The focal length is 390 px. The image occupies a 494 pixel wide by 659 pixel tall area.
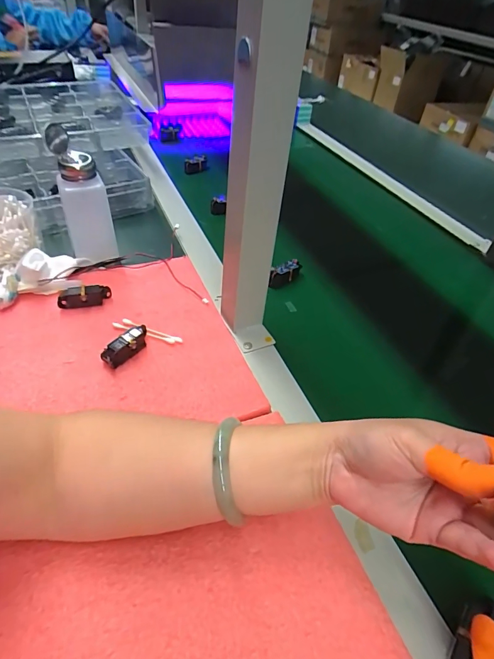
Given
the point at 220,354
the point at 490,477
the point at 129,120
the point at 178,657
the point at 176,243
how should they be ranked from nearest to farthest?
the point at 490,477
the point at 178,657
the point at 220,354
the point at 176,243
the point at 129,120

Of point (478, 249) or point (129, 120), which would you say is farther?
point (129, 120)

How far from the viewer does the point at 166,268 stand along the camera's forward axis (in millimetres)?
508

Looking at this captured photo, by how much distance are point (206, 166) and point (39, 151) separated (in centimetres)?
29.2

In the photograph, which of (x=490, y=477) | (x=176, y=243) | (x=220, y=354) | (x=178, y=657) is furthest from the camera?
(x=176, y=243)

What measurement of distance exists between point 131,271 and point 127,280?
1.8 cm

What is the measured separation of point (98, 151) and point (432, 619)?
2.491 ft

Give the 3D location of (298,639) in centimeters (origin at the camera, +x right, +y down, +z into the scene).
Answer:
(3.2, 19.4, 24.6)

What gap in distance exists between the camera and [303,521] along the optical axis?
296mm

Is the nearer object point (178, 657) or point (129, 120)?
point (178, 657)

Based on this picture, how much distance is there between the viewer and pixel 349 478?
243 mm

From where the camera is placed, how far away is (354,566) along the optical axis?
276mm

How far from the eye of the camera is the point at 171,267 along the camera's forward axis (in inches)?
20.42

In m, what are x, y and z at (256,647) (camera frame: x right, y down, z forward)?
(0.006, 0.196, 0.242)

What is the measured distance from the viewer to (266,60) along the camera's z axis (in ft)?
0.874

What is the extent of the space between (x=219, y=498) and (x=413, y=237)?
0.637 m

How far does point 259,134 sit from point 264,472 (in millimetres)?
247

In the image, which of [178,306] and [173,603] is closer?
[173,603]

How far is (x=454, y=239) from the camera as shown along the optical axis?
66.2 centimetres

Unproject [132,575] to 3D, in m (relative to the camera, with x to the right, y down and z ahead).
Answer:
(-0.078, 0.167, 0.266)

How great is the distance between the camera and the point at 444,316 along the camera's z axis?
707 mm

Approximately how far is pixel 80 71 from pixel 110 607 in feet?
4.319

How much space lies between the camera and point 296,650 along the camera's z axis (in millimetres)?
242
